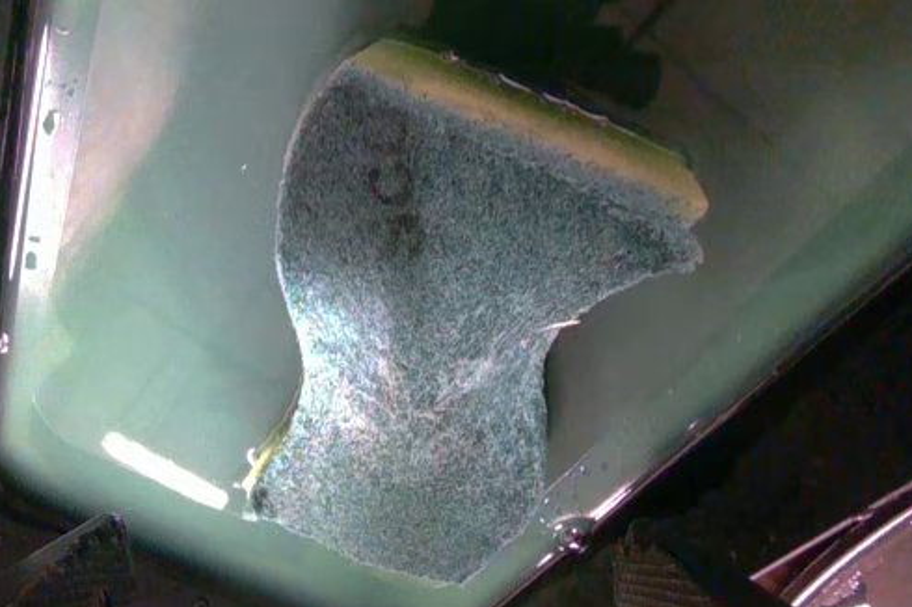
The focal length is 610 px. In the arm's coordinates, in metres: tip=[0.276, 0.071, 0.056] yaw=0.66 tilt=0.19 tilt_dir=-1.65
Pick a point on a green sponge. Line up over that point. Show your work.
Green sponge: at (445, 317)
Going straight down, the gripper lands at: (392, 408)
Error right in the picture ≈ 0.009 m
Error up in the picture ≈ 0.023 m
Picture right, in the arm's axes = (cos(yaw), sin(yaw)) = (cos(0.66), sin(0.66)) = (0.790, 0.613)
Picture up, in the arm's axes = (-sin(yaw), cos(yaw)) = (-0.613, 0.790)
Move = error right × picture right + error up × picture up = 0.009 × (0.790, 0.613) + 0.023 × (-0.613, 0.790) = (-0.007, 0.024) m
Goal = tip + move = (0.276, 0.071) + (-0.007, 0.024) = (0.269, 0.095) m
Length of the move = √((-0.007)² + 0.024²) = 0.025 m
Already lined up (within 0.02 m)? 0.025 ≥ 0.02, so no
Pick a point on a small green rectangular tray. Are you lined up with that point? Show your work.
Small green rectangular tray: at (168, 224)
Going straight down, the gripper lands at: (392, 408)
Error right in the picture ≈ -0.056 m
Error up in the picture ≈ 0.024 m
Picture right, in the arm's axes = (cos(yaw), sin(yaw)) = (cos(0.66), sin(0.66)) = (0.790, 0.613)
Picture up, in the arm's axes = (-sin(yaw), cos(yaw)) = (-0.613, 0.790)
Move = error right × picture right + error up × picture up = -0.056 × (0.790, 0.613) + 0.024 × (-0.613, 0.790) = (-0.059, -0.015) m
Goal = tip + move = (0.276, 0.071) + (-0.059, -0.015) = (0.217, 0.056) m
Length of the move = √((-0.059)² + (-0.015)²) = 0.061 m
Lined up (within 0.02 m)? 0.061 ≥ 0.02, so no
